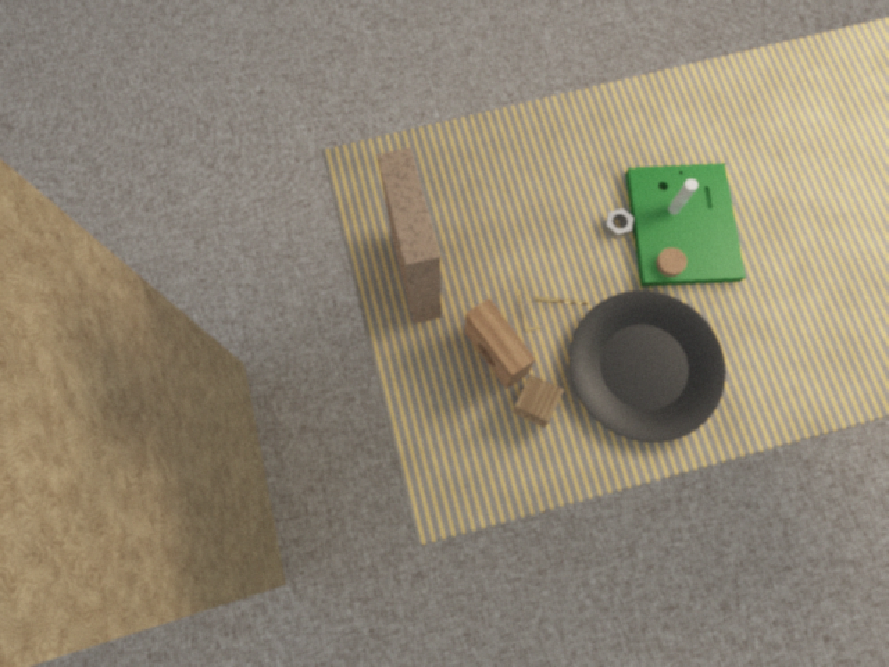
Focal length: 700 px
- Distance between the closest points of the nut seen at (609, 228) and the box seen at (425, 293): 23.5 cm
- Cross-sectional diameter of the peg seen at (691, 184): 1.5 cm
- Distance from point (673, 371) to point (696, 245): 16.7 cm
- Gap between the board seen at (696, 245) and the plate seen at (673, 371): 1.0 cm
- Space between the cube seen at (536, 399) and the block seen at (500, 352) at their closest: 0.6 cm
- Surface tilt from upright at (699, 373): 69 degrees
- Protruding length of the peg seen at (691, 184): 6.7 cm
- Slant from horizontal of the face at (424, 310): 90 degrees
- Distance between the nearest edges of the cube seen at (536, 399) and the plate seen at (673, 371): 1.8 cm
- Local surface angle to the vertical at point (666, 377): 90 degrees
